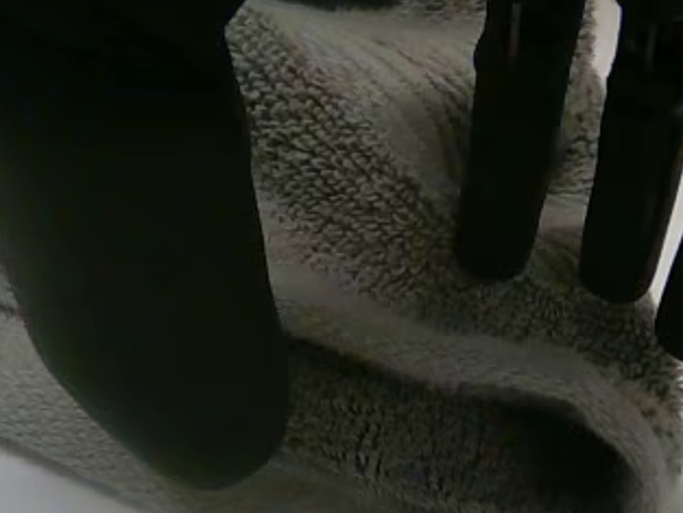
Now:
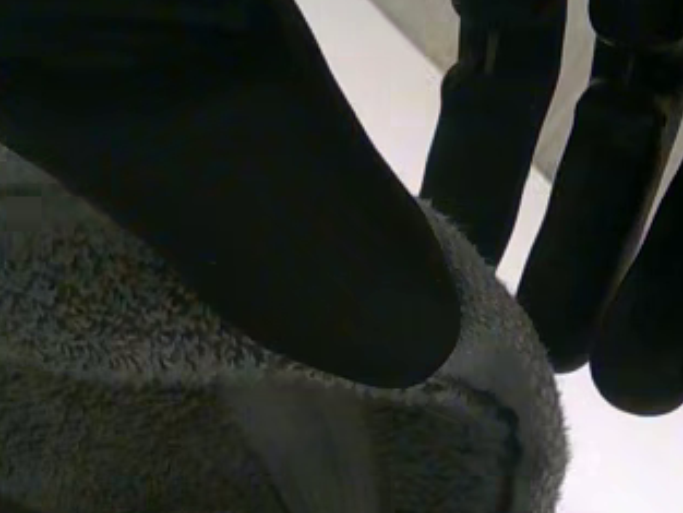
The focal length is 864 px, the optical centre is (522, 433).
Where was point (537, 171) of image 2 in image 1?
out of view
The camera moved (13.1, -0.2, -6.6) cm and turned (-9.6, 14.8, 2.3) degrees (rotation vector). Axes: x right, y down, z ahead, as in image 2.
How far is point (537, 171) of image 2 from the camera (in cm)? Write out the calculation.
Same point in image 1: out of view, so can't triangulate
Depth: about 66.8 cm
